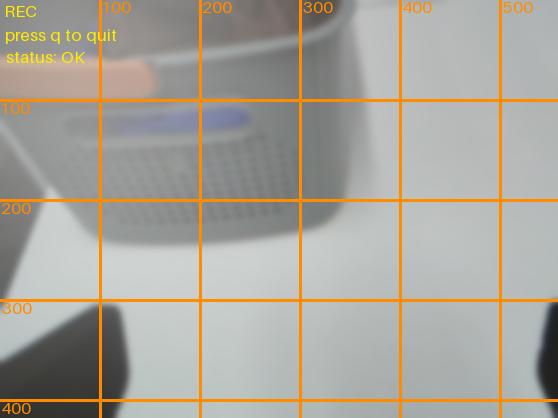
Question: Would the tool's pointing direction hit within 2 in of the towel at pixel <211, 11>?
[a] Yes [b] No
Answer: b

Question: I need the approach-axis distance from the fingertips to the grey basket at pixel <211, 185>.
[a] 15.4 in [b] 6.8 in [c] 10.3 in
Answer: c

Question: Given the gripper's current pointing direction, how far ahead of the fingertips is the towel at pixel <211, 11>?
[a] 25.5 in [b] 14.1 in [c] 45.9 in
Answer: b

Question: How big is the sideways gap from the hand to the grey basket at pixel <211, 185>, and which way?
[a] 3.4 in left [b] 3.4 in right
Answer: a

